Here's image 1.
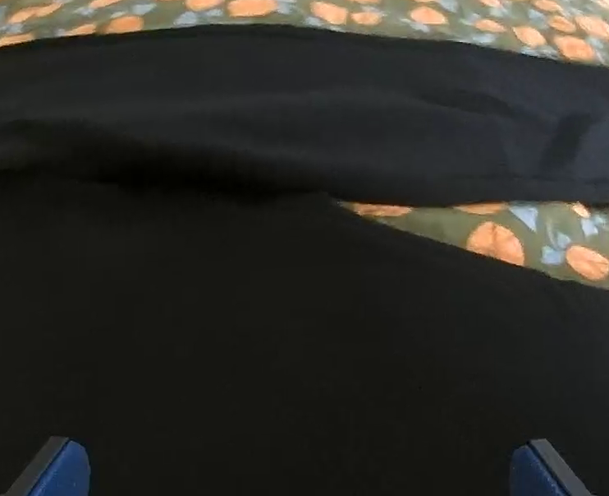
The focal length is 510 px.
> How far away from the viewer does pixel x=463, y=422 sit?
~196 mm.
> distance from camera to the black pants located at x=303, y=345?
~213 mm.
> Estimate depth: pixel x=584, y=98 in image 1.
~364 mm.
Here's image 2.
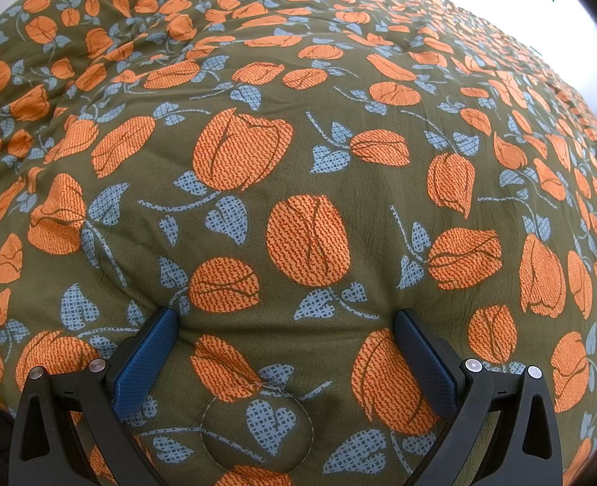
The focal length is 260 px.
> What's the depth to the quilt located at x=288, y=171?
~105 mm.
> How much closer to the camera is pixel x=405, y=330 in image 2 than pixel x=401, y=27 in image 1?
334 mm.
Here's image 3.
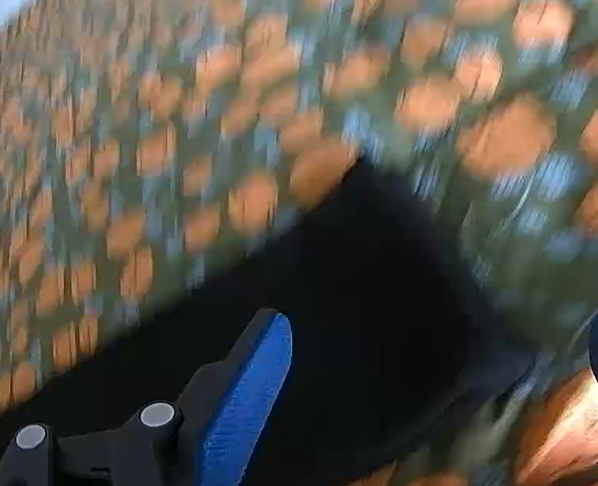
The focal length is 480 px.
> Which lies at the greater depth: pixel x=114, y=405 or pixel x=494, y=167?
Pixel x=114, y=405.
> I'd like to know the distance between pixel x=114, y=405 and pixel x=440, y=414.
~192 mm.
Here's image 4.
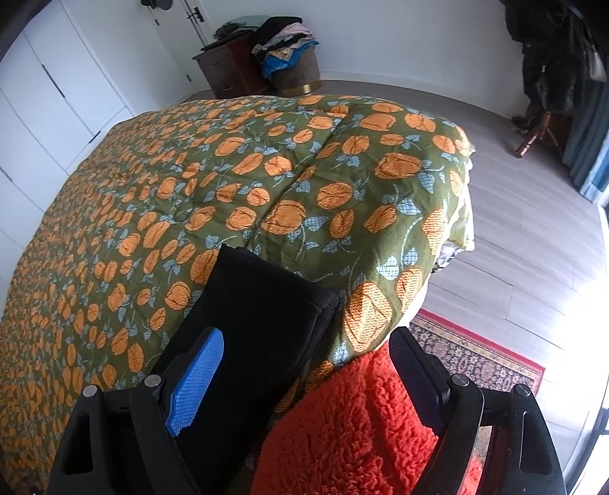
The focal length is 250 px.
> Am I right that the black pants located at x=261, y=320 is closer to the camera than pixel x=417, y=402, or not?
No.
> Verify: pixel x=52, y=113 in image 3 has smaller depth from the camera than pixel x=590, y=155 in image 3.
No.
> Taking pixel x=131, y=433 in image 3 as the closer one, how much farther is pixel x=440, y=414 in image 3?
~68 mm.
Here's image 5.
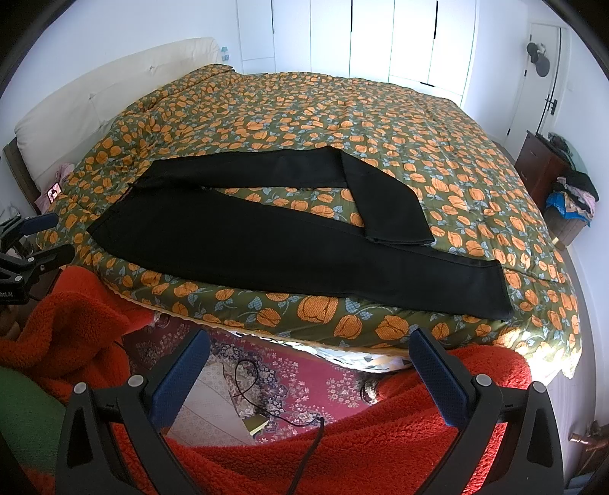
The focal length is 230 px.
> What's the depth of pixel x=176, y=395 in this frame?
~70 mm.
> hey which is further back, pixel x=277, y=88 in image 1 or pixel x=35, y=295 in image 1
Pixel x=277, y=88 in image 1.
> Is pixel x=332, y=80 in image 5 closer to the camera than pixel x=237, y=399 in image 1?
No.
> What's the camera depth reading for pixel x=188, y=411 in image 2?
~73 mm.
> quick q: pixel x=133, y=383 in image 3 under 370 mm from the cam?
Yes.
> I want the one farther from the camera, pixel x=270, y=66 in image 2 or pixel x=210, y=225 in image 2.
Pixel x=270, y=66 in image 2.
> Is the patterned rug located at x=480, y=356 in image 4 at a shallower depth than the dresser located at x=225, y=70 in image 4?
Yes.
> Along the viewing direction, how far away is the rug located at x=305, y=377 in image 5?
~673 mm.
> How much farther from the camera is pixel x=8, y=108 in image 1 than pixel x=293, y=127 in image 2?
186 mm.
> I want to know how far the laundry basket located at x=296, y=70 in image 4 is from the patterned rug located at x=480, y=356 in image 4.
~1756 mm.
